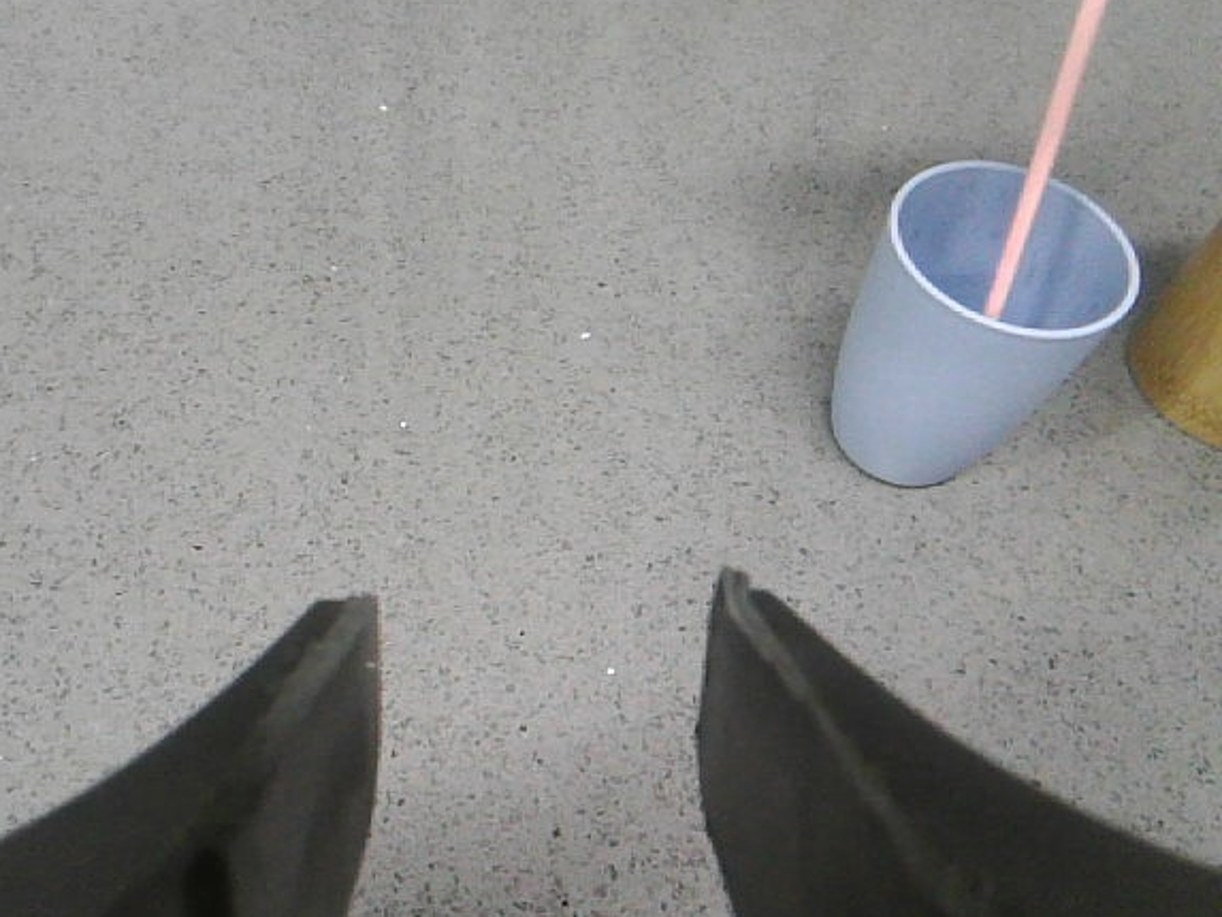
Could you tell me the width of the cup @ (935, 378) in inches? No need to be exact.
3
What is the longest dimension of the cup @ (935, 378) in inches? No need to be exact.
5
